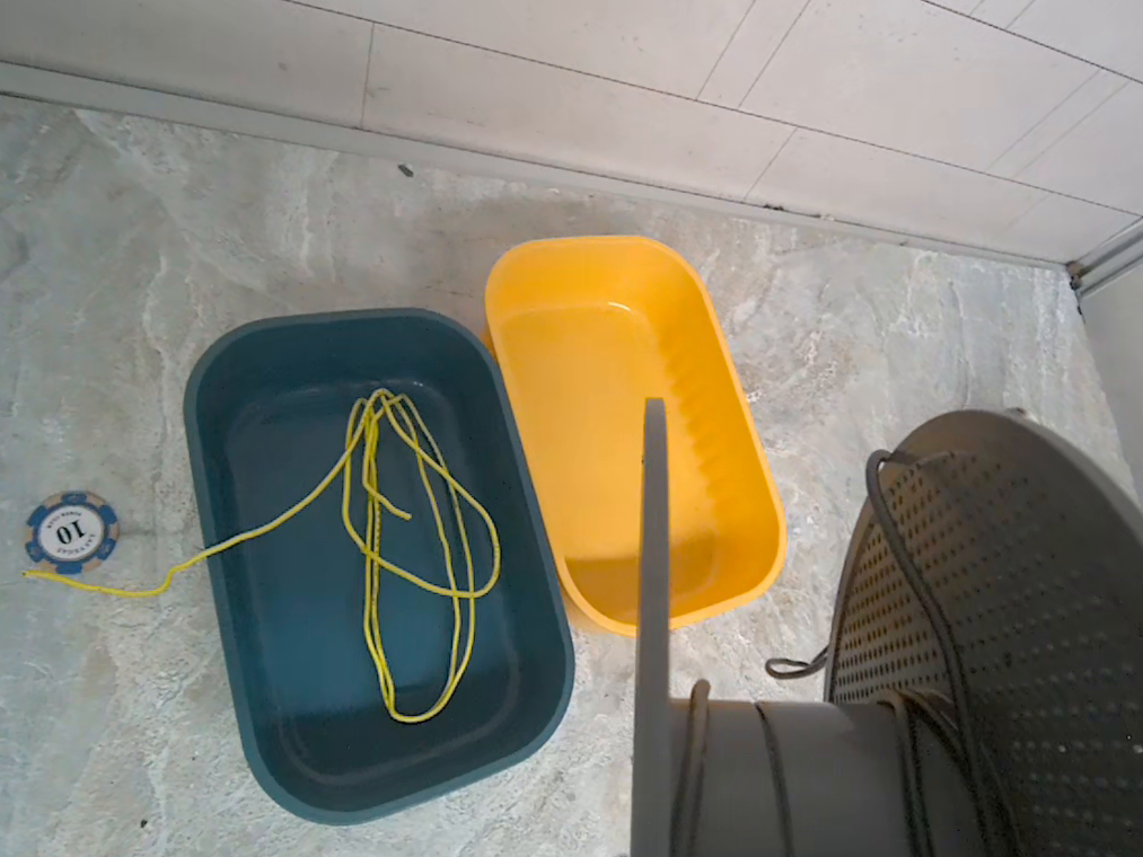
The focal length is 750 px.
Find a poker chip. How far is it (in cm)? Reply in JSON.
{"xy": [72, 524], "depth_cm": 39.1}
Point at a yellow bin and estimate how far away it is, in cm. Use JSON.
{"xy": [606, 332], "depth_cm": 55.9}
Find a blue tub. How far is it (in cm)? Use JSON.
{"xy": [343, 765], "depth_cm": 40.5}
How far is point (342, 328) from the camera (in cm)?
42.2
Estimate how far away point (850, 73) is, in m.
0.58
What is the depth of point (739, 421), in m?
0.52
